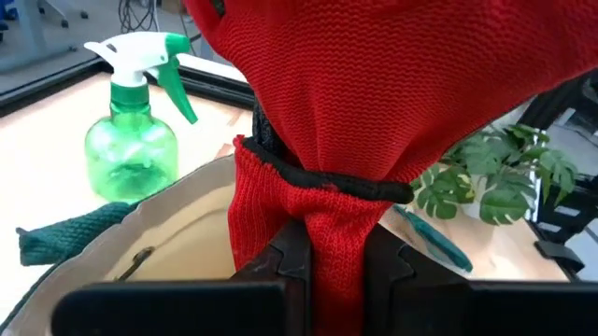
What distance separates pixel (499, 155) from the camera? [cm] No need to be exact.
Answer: ~38 cm
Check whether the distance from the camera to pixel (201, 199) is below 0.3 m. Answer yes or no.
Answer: Yes
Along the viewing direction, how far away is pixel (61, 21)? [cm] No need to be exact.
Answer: ~287 cm
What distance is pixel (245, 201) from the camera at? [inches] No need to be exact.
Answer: ~4 in
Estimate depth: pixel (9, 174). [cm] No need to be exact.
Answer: ~29 cm
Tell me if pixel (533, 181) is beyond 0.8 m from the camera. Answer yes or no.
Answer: No
